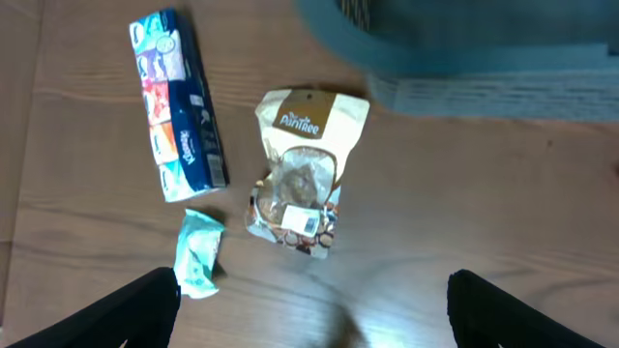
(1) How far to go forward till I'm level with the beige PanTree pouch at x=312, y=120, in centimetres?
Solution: 31.9
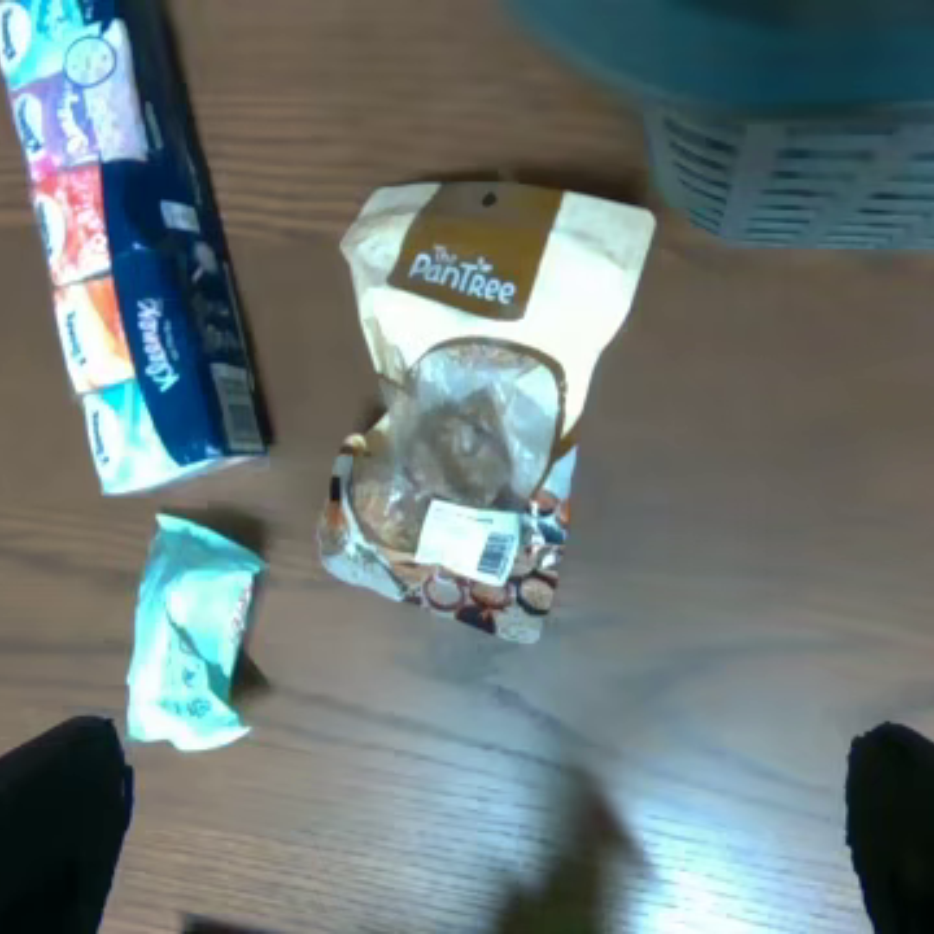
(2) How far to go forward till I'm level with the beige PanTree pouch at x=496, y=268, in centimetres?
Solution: 32.0
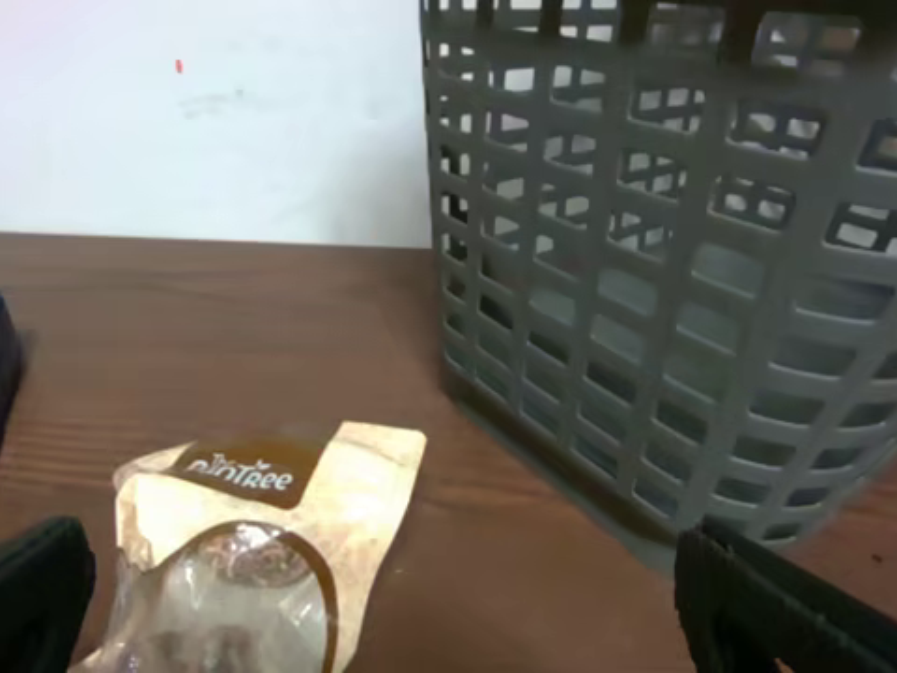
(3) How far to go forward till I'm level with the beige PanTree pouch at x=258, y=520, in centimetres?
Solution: 12.6
